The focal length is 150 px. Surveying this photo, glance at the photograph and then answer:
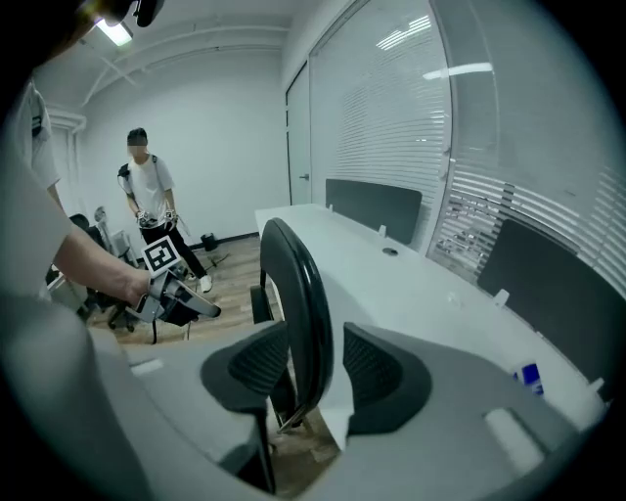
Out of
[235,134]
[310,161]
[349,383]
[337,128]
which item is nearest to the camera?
[349,383]

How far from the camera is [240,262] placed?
187.3 cm

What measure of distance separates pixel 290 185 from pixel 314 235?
5.918 ft

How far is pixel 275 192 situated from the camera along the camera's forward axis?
237.2 centimetres

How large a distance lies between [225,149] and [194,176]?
0.644 m

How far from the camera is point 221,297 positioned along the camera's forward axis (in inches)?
51.76

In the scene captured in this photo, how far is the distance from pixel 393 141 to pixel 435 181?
0.916 ft

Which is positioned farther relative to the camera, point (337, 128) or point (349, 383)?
point (337, 128)

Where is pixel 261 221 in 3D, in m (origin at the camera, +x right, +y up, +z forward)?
(-0.365, 0.204, 0.963)

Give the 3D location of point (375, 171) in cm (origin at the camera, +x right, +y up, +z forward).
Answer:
(31.5, 41.9, 68.7)

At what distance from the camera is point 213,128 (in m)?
1.563

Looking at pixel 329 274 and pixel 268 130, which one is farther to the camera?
pixel 268 130

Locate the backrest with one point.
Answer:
(298, 285)

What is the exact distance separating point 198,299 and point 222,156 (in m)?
2.513

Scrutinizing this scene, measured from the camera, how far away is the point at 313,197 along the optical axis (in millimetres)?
1461

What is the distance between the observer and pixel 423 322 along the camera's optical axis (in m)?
0.279

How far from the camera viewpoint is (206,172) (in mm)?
1814

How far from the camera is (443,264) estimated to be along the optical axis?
45.8 cm
